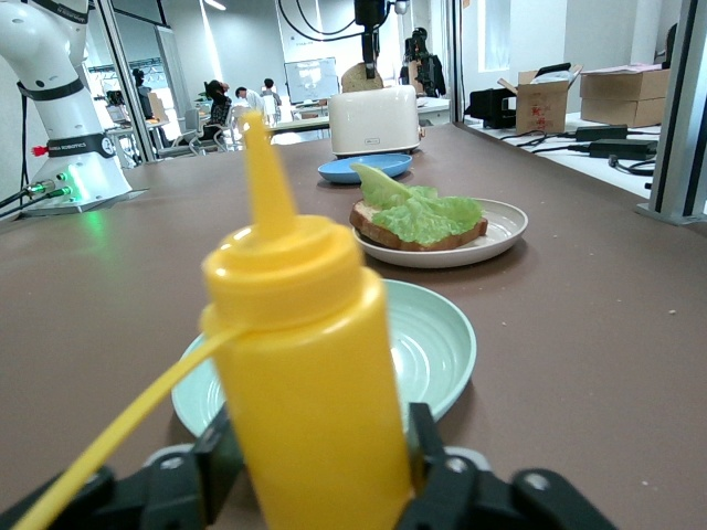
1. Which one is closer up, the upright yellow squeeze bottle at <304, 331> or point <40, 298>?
The upright yellow squeeze bottle at <304, 331> sits closer.
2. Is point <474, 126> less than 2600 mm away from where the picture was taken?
yes
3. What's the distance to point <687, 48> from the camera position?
41.8 cm from the camera.
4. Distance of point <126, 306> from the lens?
The camera is 44.6 cm from point <126, 306>.
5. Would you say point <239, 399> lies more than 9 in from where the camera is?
no
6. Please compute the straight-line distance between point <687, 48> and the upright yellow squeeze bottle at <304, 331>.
Around 52.6 cm.
